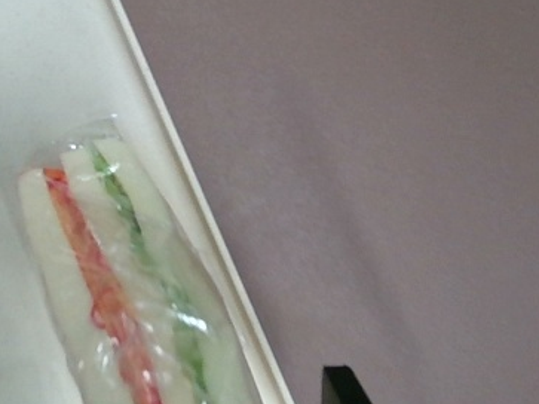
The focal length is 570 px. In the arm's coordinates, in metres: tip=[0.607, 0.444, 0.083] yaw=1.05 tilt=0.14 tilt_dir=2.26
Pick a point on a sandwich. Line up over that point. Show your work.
Sandwich: at (131, 311)
Where the gripper would land: (161, 342)
Gap right in the picture ≈ -0.010 m
Gap up in the picture ≈ 0.009 m
Picture right, in the arm's axes = (cos(yaw), sin(yaw)) = (cos(1.05), sin(1.05)) = (0.498, 0.867)
Picture up, in the arm's axes = (-sin(yaw), cos(yaw)) = (-0.867, 0.498)
Move = gap right × picture right + gap up × picture up = -0.010 × (0.498, 0.867) + 0.009 × (-0.867, 0.498) = (-0.013, -0.004) m
Target = tip + move = (0.607, 0.444) + (-0.013, -0.004) = (0.594, 0.440) m
Distance to move = √((-0.013)² + (-0.004)²) = 0.014 m
Already lined up (within 0.02 m)? 0.014 < 0.02, so yes
